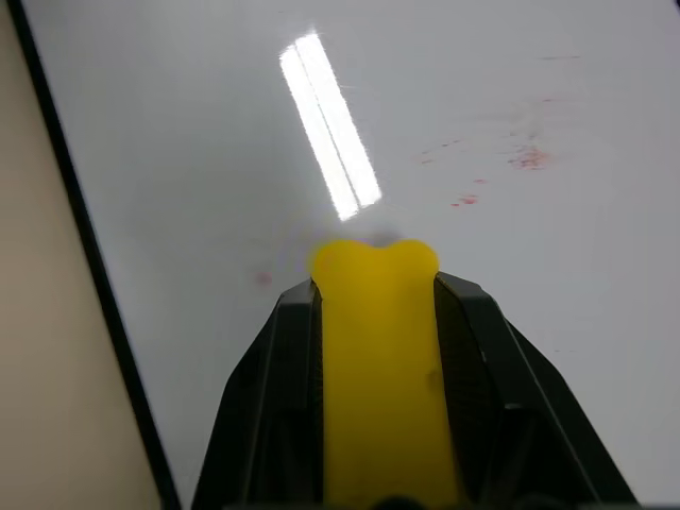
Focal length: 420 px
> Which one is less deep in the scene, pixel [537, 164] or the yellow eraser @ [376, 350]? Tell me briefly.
the yellow eraser @ [376, 350]
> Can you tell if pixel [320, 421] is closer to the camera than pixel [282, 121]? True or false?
true
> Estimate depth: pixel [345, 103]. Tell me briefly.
It's roughly 13.6 centimetres from the lens.
